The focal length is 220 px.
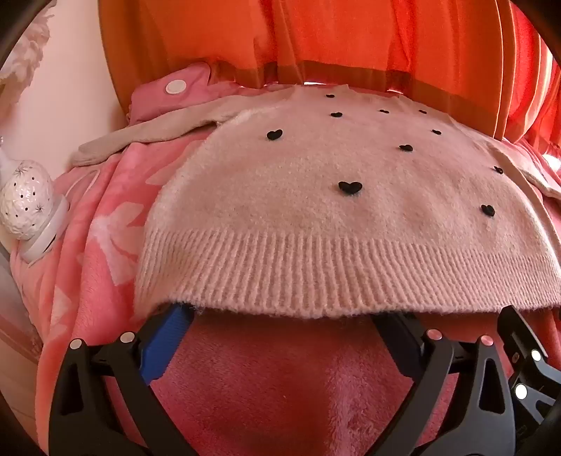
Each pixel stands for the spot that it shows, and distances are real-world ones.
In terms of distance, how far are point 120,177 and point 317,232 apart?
266 millimetres

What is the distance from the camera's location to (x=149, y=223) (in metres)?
0.15

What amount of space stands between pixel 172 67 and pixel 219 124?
0.34m

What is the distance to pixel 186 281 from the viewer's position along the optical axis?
0.349ft

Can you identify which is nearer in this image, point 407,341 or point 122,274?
point 407,341

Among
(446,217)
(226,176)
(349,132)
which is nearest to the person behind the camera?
(446,217)

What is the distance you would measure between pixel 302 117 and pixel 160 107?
362 mm

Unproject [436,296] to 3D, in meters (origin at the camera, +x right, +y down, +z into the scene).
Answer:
(0.085, 0.036, 0.092)

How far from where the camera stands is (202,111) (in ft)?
1.17

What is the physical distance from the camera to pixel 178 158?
0.26 m

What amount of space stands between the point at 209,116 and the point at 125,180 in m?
0.17

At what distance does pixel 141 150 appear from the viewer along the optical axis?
0.29m

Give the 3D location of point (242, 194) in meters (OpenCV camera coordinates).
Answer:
(-0.030, -0.029, 0.166)

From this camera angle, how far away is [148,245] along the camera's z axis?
0.13 m

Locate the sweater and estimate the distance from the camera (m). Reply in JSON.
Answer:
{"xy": [316, 210], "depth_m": 0.147}

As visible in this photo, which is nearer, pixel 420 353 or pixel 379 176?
pixel 420 353

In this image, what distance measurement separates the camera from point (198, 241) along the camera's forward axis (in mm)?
131

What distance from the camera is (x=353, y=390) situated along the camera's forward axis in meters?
0.09
